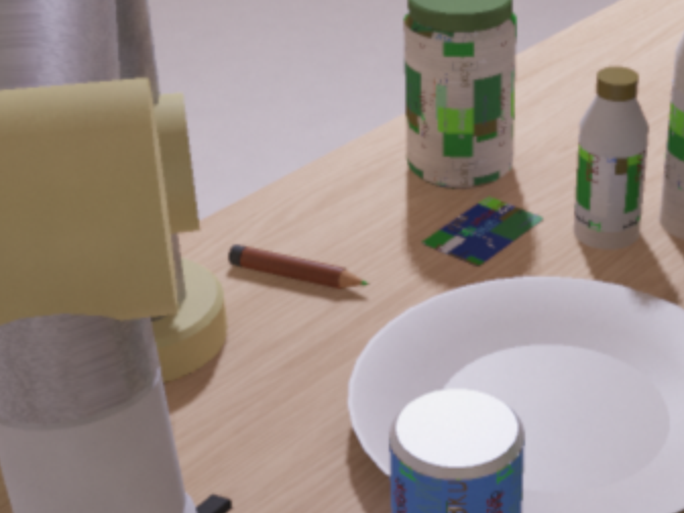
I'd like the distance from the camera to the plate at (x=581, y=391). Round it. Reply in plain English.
The camera is separated from the plate at (x=581, y=391) by 35 inches.

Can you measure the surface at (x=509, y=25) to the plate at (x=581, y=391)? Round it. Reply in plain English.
The surface at (x=509, y=25) and the plate at (x=581, y=391) are 12 inches apart.

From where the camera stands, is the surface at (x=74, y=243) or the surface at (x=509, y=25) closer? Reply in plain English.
Measured from the camera, the closer of the surface at (x=74, y=243) and the surface at (x=509, y=25) is the surface at (x=74, y=243).

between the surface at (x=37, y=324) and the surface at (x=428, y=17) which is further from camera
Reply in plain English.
Comparing the surface at (x=37, y=324) with the surface at (x=428, y=17), the object at greater depth is the surface at (x=428, y=17).

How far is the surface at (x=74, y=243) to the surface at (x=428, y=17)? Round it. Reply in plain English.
The estimated distance from the surface at (x=428, y=17) to the surface at (x=74, y=243) is 24 inches.

